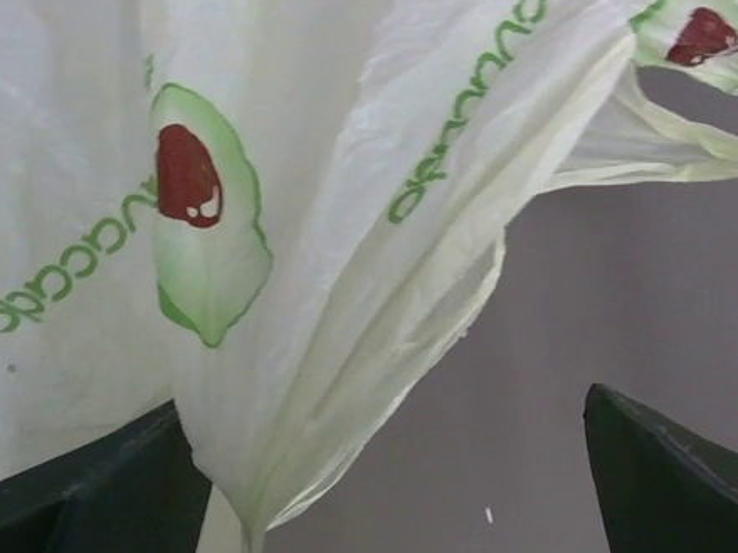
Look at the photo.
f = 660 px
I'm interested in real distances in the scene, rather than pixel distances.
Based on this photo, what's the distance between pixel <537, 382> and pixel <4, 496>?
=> roughly 31.9 cm
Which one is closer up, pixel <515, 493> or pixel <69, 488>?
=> pixel <69, 488>
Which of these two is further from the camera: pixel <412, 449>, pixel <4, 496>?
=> pixel <412, 449>
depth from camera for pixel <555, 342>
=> roughly 38.0 cm
